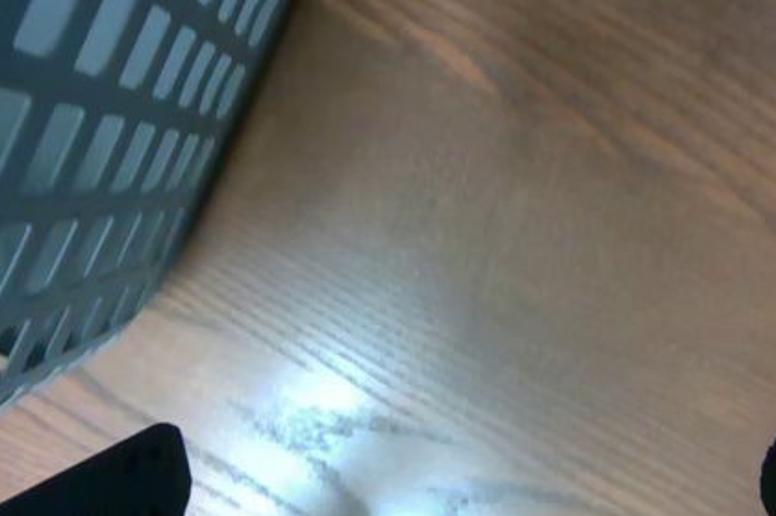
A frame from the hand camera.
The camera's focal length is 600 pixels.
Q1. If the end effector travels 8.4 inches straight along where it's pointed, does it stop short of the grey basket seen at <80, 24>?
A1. No.

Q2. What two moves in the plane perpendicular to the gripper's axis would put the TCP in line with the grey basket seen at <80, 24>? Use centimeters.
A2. 9.9 centimeters left, 5.6 centimeters up.

